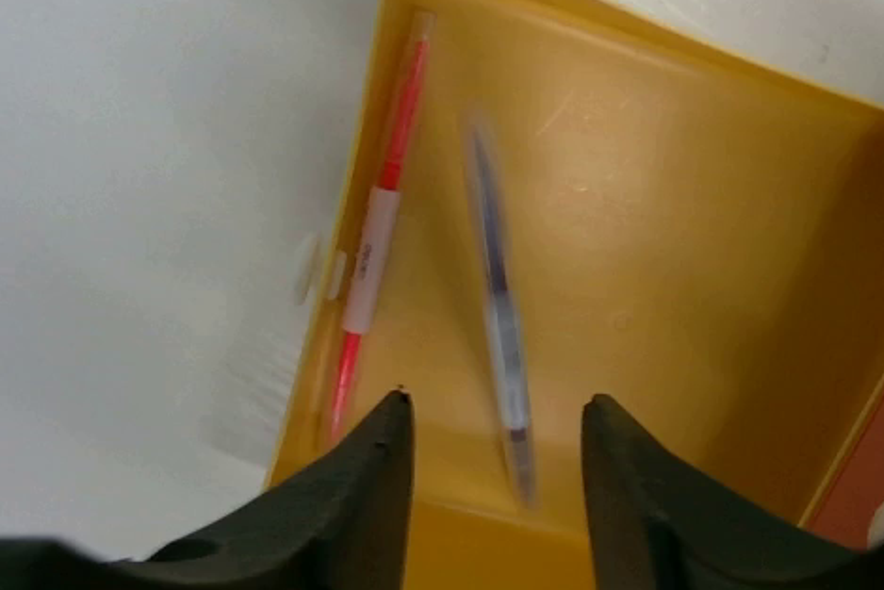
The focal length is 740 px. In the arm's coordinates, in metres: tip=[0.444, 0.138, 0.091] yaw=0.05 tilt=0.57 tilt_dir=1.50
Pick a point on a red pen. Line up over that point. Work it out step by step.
Red pen: at (381, 204)
Where the gripper would land: (475, 274)
Offset right in the image ≈ -0.030 m
Offset up in the image ≈ 0.026 m
Image right, in the arm's axes = (cos(yaw), sin(yaw)) = (cos(0.05), sin(0.05)) = (0.999, 0.050)
Image up, in the arm's axes = (-sin(yaw), cos(yaw)) = (-0.050, 0.999)
Move = offset right * image right + offset up * image up = -0.030 * (0.999, 0.050) + 0.026 * (-0.050, 0.999) = (-0.031, 0.024) m
Target = tip + move = (0.444, 0.138) + (-0.031, 0.024) = (0.413, 0.162) m
Distance to move = sqrt((-0.031)^2 + 0.024^2) = 0.039 m
Lined up already (within 0.02 m)? 0.039 >= 0.02, so no
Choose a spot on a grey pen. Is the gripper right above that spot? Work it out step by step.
Grey pen: at (507, 364)
Where the gripper would land: (475, 274)
Offset right in the image ≈ 0.010 m
Offset up in the image ≈ -0.033 m
Image right, in the arm's axes = (cos(yaw), sin(yaw)) = (cos(0.05), sin(0.05)) = (0.999, 0.050)
Image up, in the arm's axes = (-sin(yaw), cos(yaw)) = (-0.050, 0.999)
Move = offset right * image right + offset up * image up = 0.010 * (0.999, 0.050) + (-0.033) * (-0.050, 0.999) = (0.012, -0.032) m
Target = tip + move = (0.444, 0.138) + (0.012, -0.032) = (0.456, 0.106) m
Distance to move = sqrt(0.012^2 + (-0.032)^2) = 0.034 m
Lined up (within 0.02 m)? 0.034 >= 0.02, so no
